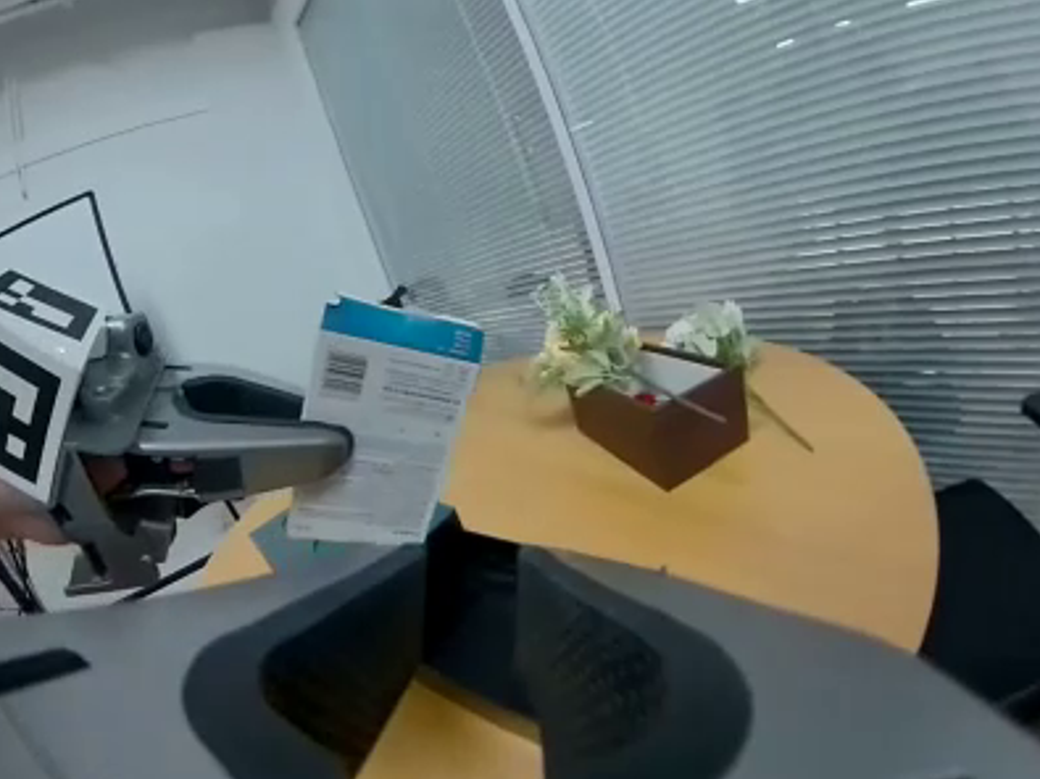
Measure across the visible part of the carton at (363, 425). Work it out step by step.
Real span ≈ 8.3 cm
Edges: (304, 414), (454, 444)
Apparent span = √((454 − 304)² + (444 − 414)²) = 153 px
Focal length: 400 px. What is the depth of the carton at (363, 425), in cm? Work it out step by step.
Distance from the camera = focal length × real span ÷ apparent span = 400 × 8.3 ÷ 153 = 21.7 cm
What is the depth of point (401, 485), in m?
0.219
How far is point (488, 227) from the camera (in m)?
1.142
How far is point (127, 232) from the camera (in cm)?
130.1
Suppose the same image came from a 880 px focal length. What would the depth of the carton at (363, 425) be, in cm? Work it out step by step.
Distance from the camera = focal length × real span ÷ apparent span = 880 × 8.3 ÷ 153 = 47.7 cm
